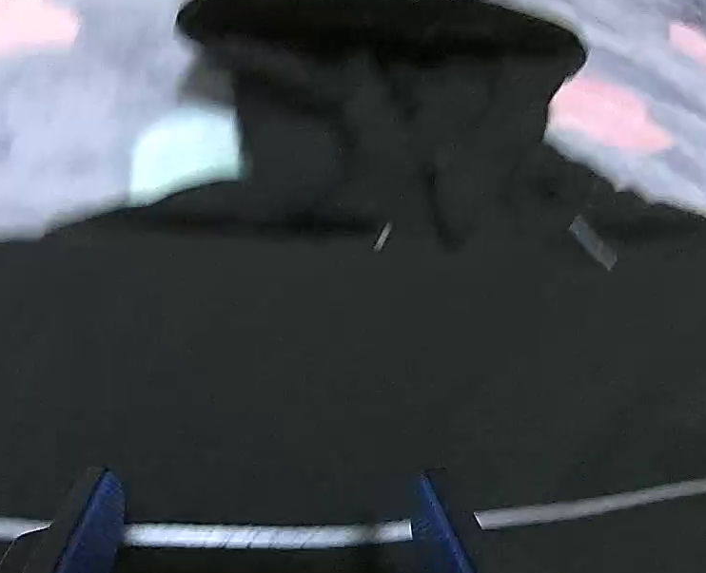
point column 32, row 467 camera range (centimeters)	15.2
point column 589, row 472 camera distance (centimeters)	18.4
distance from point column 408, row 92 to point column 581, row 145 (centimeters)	15.1
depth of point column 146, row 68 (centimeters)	39.4
